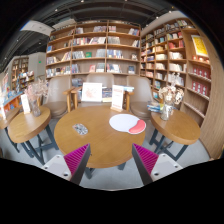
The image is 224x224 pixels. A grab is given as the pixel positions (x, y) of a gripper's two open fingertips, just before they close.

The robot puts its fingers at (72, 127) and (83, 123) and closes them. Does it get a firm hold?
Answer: No

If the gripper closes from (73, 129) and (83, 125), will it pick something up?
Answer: Yes

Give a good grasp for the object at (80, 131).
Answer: [[74, 131], [85, 126]]

